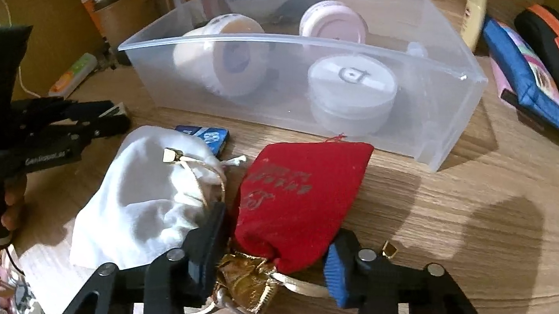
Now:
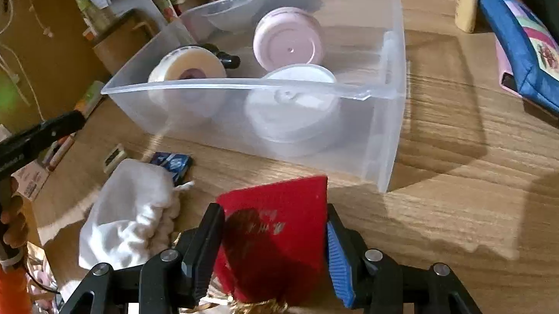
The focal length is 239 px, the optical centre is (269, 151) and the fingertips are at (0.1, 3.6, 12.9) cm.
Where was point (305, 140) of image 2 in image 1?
[363, 120]
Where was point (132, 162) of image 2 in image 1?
[157, 129]
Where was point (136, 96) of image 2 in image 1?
[170, 52]
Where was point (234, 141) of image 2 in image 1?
[280, 116]
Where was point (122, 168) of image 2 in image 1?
[145, 133]
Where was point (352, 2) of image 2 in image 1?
[385, 10]
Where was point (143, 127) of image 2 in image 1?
[159, 99]
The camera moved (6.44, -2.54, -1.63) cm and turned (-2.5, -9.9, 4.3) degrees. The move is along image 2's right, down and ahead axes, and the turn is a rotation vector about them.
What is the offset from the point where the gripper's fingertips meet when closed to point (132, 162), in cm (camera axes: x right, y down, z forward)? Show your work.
Same point in image 1: (157, 129)
Lens distortion: too large to triangulate
Depth ≈ 17.4 cm
Right of the camera ≈ -11.3 cm
Down from the camera ≈ 0.9 cm
Offset = (right, down, depth) - fingertips = (-11.3, 0.9, 17.4) - (0.1, 3.6, 12.9) = (-11.4, -2.7, 4.5) cm
If I closed now, would that point be between the fingertips? no
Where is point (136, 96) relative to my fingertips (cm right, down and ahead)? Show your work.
Same point in image 1: (170, 52)
Lens distortion: too large to triangulate
Depth ≈ 16.8 cm
Right of the camera ≈ -10.8 cm
Down from the camera ≈ -4.5 cm
Offset = (right, down, depth) - fingertips = (-10.8, -4.5, 16.8) - (0.1, 3.6, 12.9) = (-10.9, -8.1, 3.9) cm
If I closed now, would that point be between the fingertips? no
